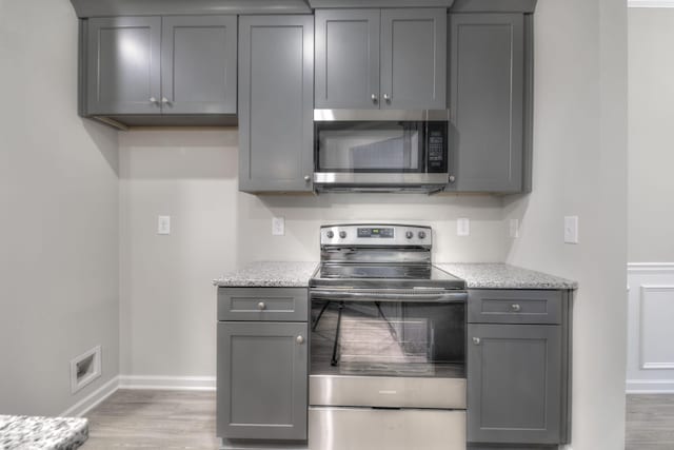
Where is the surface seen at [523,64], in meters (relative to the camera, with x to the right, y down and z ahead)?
(1.07, -0.92, 1.97)

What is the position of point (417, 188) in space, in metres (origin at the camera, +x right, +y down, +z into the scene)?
(0.49, -0.22, 2.08)

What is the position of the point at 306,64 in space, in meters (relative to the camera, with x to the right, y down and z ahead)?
(-0.17, -0.92, 1.97)

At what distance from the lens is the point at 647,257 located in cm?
234

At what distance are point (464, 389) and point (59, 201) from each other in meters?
2.34

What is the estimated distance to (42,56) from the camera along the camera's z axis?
1797mm

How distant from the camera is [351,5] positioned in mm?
1930

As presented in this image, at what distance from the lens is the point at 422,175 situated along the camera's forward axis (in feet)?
6.29

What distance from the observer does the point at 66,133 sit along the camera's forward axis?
6.38ft

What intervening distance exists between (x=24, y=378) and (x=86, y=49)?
5.95ft

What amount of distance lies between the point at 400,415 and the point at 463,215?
1.34m

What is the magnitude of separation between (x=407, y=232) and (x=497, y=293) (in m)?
0.76

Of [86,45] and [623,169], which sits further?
[86,45]

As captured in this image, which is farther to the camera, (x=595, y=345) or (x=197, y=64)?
(x=197, y=64)

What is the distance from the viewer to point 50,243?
1825mm

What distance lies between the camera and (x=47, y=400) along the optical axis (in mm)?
1805

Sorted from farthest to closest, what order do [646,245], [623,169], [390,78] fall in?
[646,245] → [390,78] → [623,169]

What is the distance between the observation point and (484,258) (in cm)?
237

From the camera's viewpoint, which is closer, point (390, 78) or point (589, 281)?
point (589, 281)

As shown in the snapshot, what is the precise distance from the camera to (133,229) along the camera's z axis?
2.41 meters

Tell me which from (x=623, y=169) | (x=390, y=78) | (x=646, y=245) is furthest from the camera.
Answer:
(x=646, y=245)

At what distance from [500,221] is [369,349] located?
1.32 metres

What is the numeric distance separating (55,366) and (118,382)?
2.03 feet
